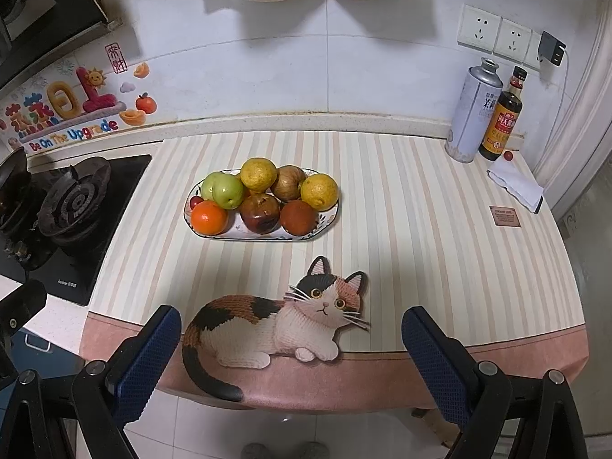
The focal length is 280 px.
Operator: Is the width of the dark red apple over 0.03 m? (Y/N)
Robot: Y
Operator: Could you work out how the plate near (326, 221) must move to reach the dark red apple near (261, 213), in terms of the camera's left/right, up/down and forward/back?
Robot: left 0.102 m; up 0.011 m; back 0.030 m
